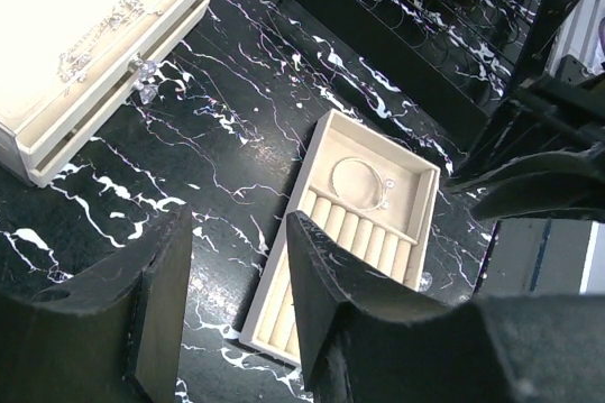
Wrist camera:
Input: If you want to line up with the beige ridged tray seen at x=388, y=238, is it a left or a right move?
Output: right
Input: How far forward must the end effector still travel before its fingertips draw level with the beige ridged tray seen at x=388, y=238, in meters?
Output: 0.135
